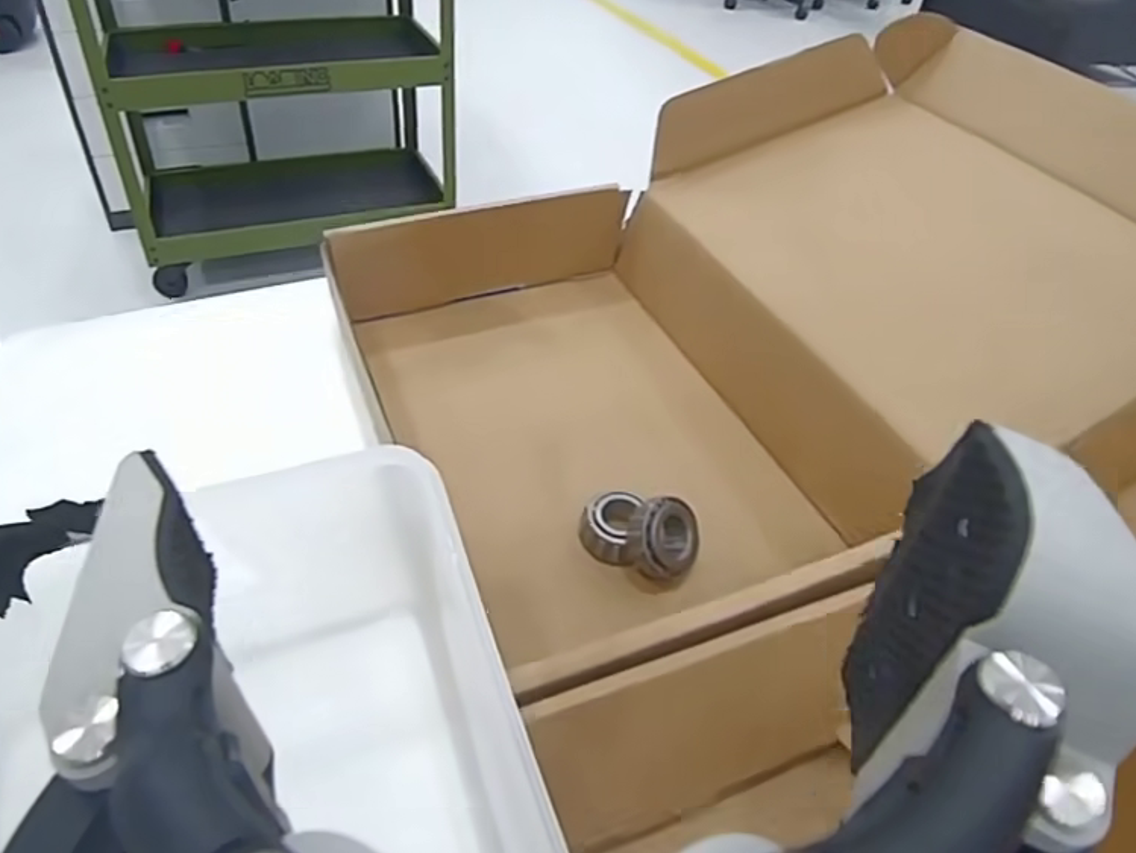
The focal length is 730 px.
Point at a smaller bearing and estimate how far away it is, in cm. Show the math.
Location: (668, 528)
Endpoints: (665, 497), (665, 582)
Apparent size = 582 - 497 = 85 px
Real size ≈ 3.9 cm
Distance = focal length * real size / apparent size = 730 * 3.9 / 85 = 33.5 cm
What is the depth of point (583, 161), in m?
1.948
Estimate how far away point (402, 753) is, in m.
0.286
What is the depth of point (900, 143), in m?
0.471
